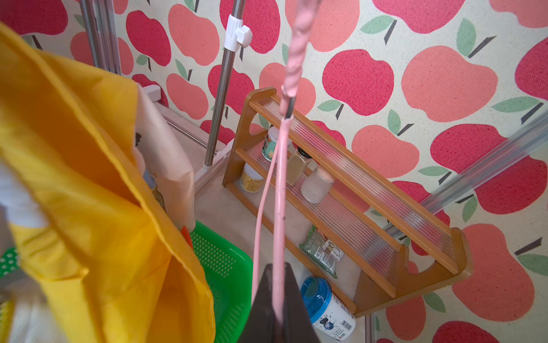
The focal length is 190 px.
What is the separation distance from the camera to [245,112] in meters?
0.431

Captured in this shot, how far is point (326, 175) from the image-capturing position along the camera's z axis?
1.465 ft

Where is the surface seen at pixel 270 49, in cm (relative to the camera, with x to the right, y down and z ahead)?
(-1.3, -31.2, 55.3)

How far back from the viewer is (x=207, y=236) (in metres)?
0.404

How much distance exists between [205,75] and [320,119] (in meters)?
0.422

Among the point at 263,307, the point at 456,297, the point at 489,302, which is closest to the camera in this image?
the point at 263,307

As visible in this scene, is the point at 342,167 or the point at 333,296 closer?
the point at 342,167

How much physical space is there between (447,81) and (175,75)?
2.718 ft

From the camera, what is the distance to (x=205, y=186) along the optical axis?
22.91 inches

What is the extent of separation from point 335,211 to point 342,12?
45.8 cm

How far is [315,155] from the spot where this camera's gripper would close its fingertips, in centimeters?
30.6

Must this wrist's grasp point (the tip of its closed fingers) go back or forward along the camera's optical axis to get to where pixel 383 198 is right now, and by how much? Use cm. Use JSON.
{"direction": "forward", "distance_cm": 28.2}

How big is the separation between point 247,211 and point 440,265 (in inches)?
18.10

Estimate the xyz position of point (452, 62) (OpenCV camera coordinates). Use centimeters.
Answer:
(40.5, -21.9, 43.5)

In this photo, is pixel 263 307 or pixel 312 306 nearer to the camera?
pixel 263 307

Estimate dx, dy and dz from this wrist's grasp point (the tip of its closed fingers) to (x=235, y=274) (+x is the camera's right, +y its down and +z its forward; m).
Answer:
(-0.084, 0.163, 0.308)

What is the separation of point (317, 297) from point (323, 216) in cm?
16.6

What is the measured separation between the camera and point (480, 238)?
0.443m

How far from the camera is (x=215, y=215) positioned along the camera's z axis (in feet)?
1.762

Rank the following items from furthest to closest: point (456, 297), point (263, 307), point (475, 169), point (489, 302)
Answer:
point (475, 169) > point (456, 297) > point (489, 302) > point (263, 307)

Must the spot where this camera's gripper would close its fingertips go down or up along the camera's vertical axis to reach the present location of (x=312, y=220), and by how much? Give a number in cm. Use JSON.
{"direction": "down", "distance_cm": 7.0}

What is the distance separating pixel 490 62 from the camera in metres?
0.414

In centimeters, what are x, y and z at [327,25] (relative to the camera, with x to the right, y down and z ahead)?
(13.2, -33.1, 48.4)

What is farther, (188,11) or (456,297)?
(188,11)

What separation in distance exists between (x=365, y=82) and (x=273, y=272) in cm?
55.9

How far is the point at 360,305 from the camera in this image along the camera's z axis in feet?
1.586

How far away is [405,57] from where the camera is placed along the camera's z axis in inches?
18.22
